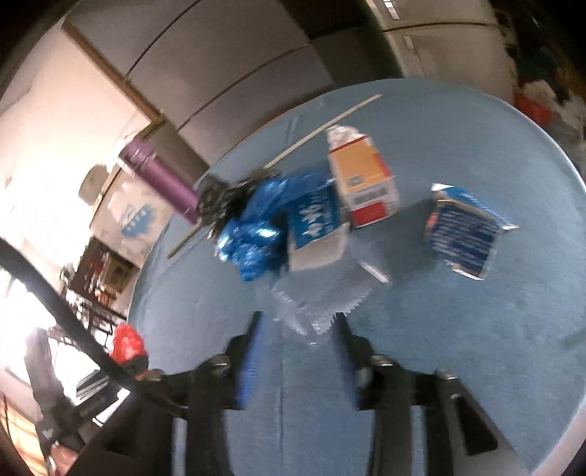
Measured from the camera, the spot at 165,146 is 87.4 cm away.
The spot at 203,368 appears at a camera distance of 7.7 cm.
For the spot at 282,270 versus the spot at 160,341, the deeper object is the spot at 160,341.
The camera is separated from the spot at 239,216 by 22.5 cm.
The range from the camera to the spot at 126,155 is 29.5 cm.
